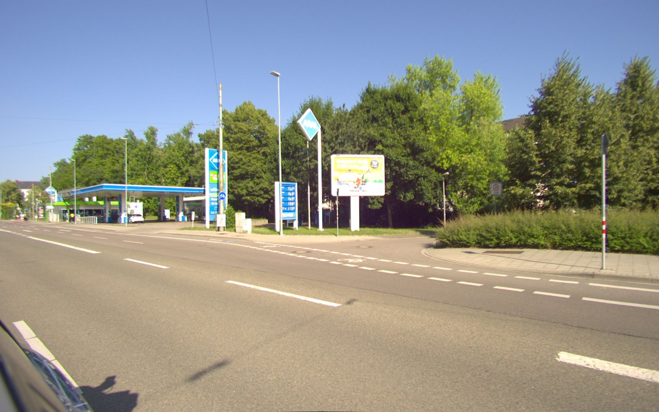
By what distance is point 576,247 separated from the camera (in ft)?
37.7

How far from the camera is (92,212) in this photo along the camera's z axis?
6865 centimetres

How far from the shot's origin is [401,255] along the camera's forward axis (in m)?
13.4

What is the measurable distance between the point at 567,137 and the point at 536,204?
10.5 feet

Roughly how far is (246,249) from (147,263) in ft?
18.0

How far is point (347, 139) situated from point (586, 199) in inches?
570

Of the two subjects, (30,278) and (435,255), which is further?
(435,255)

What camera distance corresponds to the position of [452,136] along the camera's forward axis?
2658 centimetres

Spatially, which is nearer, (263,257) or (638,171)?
(263,257)

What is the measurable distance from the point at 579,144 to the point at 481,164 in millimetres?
11213

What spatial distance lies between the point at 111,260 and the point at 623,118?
21186 mm

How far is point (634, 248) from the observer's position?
10.4 m

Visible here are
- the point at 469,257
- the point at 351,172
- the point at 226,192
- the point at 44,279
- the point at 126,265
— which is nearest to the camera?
the point at 44,279

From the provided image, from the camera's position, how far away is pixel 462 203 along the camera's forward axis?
30.7 m

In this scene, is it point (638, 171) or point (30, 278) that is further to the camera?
point (638, 171)

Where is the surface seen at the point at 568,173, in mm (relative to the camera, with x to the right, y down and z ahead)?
(11605, -1444, 16298)

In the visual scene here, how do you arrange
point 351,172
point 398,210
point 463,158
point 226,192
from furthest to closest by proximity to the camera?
point 398,210, point 226,192, point 463,158, point 351,172

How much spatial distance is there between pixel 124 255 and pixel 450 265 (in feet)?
38.5

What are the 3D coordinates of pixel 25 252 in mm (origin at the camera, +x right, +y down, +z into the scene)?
(-13162, 2029, 15059)

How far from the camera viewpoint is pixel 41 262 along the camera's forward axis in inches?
444

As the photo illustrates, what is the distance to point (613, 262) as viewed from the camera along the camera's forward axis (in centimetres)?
909

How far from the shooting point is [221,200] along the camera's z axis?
25.7 meters

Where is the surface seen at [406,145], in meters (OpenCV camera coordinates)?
(6.42, -4.46, 26.64)
